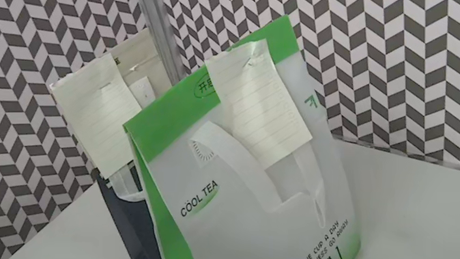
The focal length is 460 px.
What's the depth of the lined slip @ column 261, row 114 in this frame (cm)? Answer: 42 cm
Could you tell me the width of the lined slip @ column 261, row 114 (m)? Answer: 0.06 m
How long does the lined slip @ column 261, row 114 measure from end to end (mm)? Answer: 101 mm
